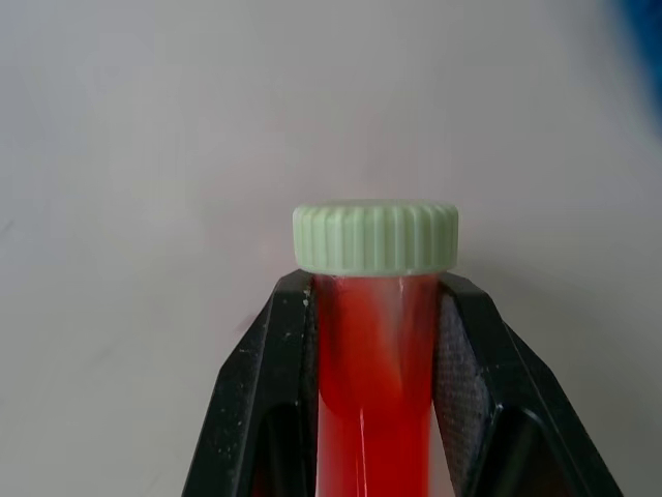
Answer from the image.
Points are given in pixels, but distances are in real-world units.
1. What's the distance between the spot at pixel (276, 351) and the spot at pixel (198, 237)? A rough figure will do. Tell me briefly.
Around 6 cm.
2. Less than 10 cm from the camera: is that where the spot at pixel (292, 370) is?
Yes
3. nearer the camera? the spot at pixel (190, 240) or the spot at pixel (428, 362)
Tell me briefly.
The spot at pixel (428, 362) is the nearer one.
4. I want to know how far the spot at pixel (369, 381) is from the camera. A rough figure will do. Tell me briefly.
Approximately 8 cm.
